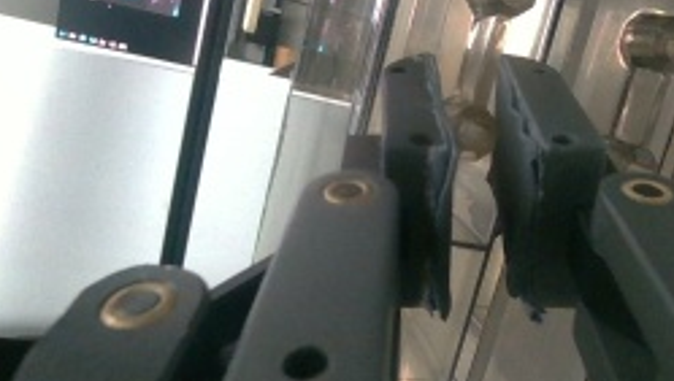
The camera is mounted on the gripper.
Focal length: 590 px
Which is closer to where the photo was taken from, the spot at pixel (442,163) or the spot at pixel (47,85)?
the spot at pixel (442,163)
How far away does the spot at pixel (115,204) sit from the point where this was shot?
1.35 m
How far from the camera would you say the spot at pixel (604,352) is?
0.07 m
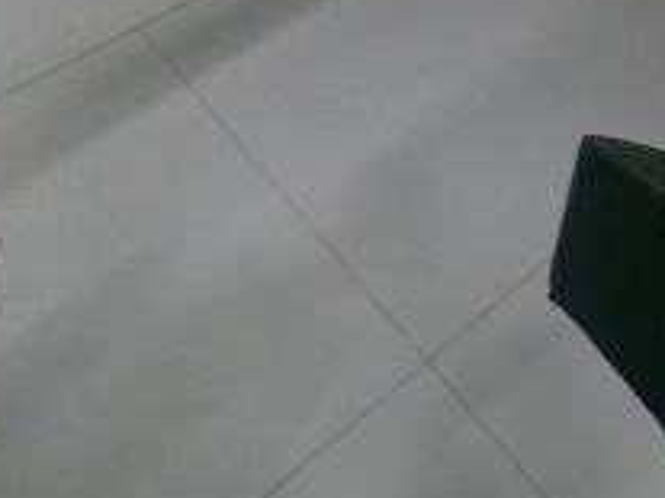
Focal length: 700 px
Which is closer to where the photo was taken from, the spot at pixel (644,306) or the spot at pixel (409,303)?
the spot at pixel (644,306)
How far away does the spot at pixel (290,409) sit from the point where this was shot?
0.12 m
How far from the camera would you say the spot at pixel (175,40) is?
0.15 m
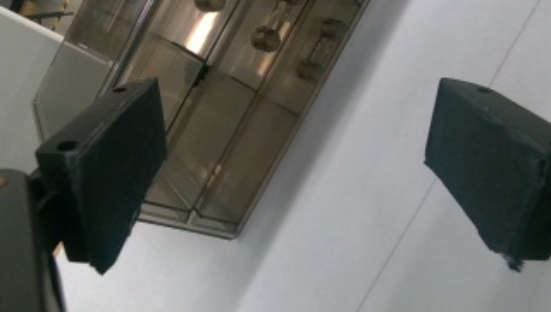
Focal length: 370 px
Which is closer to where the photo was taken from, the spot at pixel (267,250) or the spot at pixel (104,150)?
the spot at pixel (104,150)
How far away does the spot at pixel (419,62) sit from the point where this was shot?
0.18 m
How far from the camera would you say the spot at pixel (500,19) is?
0.15 m
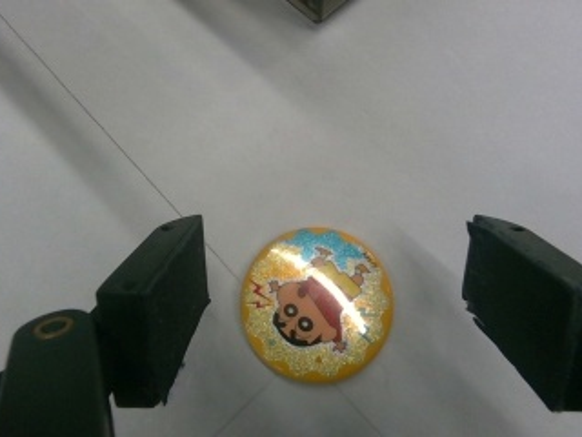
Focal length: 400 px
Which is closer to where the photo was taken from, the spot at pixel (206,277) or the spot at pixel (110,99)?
the spot at pixel (206,277)
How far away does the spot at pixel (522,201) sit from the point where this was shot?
0.12 m
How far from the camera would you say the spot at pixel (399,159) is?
0.13 m
